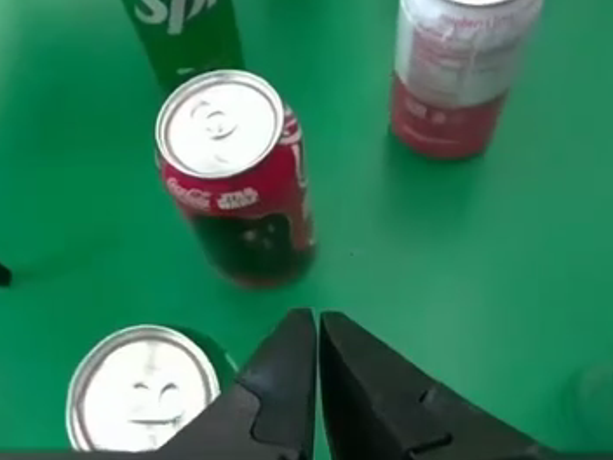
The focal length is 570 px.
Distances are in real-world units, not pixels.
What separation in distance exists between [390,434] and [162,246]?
30.0 centimetres

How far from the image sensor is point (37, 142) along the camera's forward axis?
1.278 ft

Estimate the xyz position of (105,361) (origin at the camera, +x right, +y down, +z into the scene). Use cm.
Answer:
(-7.1, 4.7, 19.5)

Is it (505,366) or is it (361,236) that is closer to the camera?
(505,366)

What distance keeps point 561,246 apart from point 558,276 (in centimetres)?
1.8

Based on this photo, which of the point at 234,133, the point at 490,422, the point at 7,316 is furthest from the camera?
the point at 7,316

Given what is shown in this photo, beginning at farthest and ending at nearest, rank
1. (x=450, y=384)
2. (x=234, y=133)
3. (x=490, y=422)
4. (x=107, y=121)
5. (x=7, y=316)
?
(x=107, y=121), (x=7, y=316), (x=450, y=384), (x=234, y=133), (x=490, y=422)

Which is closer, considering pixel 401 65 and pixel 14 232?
pixel 401 65

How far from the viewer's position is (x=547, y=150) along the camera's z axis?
0.354 meters

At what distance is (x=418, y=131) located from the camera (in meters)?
0.330

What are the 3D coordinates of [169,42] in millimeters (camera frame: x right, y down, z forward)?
(-83, -114, 338)

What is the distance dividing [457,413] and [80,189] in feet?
1.148

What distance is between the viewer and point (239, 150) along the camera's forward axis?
22.5cm

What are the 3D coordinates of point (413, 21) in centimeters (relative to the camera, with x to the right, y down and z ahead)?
(5.0, -9.9, 27.2)

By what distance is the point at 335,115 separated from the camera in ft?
1.238

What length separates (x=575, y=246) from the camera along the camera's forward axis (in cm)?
32.7

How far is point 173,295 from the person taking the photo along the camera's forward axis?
0.332 m

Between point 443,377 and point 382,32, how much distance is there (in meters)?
0.241

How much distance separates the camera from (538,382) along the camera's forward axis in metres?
0.298

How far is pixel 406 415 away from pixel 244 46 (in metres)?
0.382

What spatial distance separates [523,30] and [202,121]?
0.151 metres

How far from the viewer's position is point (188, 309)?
32.8 cm

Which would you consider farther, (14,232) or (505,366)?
(14,232)
